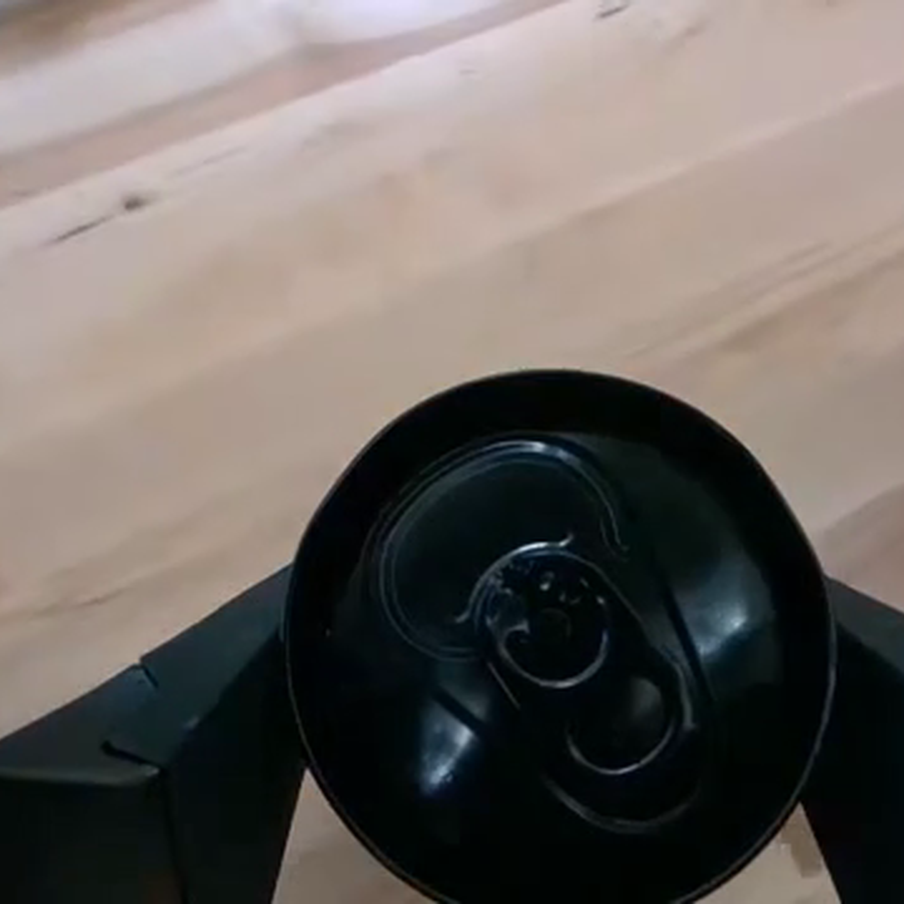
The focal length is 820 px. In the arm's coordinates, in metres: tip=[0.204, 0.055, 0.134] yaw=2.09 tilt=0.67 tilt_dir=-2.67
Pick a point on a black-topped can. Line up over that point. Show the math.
Black-topped can: at (556, 636)
Going straight down, the gripper lands at: (540, 600)
Gap right in the image: about -0.002 m
Gap up in the image: about -0.008 m
Image right, in the arm's axes = (cos(yaw), sin(yaw)) = (cos(2.09), sin(2.09)) = (-0.496, 0.868)
Image up, in the arm's axes = (-sin(yaw), cos(yaw)) = (-0.868, -0.496)
Move = gap right * image right + gap up * image up = -0.002 * (-0.496, 0.868) + (-0.008) * (-0.868, -0.496) = (0.008, 0.002) m
New position = tip + move = (0.204, 0.055) + (0.008, 0.002) = (0.212, 0.057) m
Distance to move = sqrt(0.008^2 + 0.002^2) = 0.008 m
Lined up before the move (within 0.02 m)? 0.008 < 0.02, so yes
